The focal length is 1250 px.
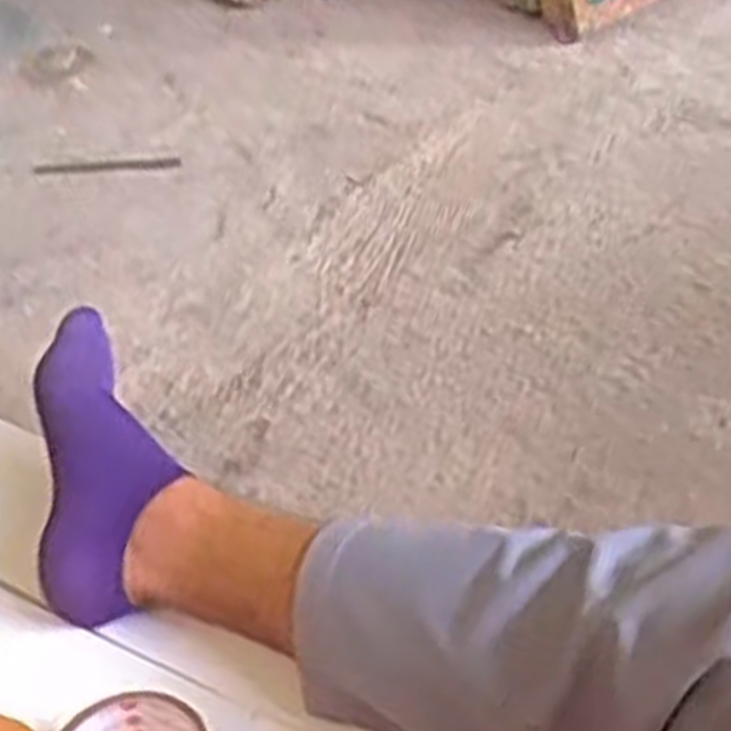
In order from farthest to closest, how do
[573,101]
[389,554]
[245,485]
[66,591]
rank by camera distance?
[573,101]
[245,485]
[66,591]
[389,554]

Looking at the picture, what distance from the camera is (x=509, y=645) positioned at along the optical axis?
2.186 feet

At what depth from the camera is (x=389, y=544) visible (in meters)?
0.740

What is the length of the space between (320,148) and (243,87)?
6.08 inches

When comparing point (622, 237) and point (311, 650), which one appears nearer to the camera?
point (311, 650)

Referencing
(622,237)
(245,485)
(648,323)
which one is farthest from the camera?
(622,237)

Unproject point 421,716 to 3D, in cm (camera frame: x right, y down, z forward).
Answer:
(3.2, 20.5, 71.4)

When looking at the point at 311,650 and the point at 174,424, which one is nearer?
the point at 311,650

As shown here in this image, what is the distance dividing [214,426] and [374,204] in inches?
13.29

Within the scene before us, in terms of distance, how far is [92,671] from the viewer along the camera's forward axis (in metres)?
0.779

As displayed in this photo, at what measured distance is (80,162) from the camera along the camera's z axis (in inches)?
51.54

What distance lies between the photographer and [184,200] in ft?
4.131

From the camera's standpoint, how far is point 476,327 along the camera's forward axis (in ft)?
3.463

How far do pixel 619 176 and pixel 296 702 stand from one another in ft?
2.253

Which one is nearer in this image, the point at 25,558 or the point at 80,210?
the point at 25,558

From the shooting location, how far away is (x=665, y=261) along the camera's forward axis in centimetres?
115.1

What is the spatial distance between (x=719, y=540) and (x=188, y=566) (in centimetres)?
34.5

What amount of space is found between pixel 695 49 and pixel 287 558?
99.4cm

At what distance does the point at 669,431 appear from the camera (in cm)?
96.1

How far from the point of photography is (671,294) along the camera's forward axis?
1.105 m

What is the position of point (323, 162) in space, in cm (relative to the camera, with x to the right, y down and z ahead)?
(-4.2, -20.9, 131.3)

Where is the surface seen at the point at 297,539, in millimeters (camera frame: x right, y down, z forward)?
(-42, 108, 769)

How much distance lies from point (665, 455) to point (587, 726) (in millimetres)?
341
